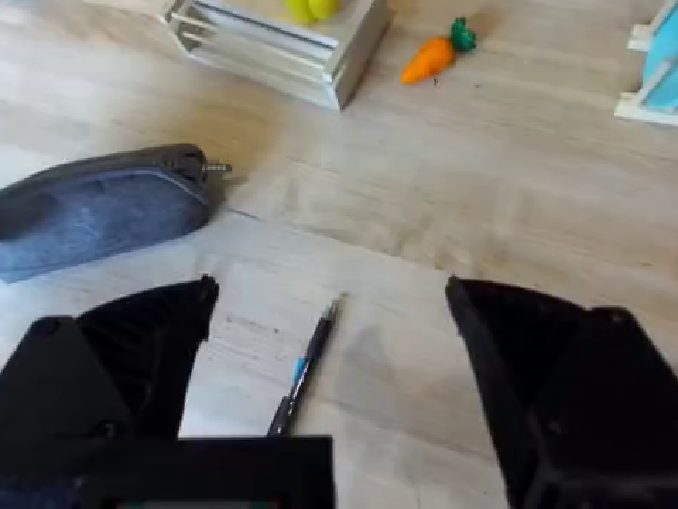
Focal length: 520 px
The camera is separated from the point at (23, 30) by 58.2 cm.
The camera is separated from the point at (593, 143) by 45.6 cm.
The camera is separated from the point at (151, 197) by 43.4 cm.
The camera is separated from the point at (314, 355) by 44.1 cm.
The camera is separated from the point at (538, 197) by 45.1 cm.
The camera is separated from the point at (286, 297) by 46.2 cm.
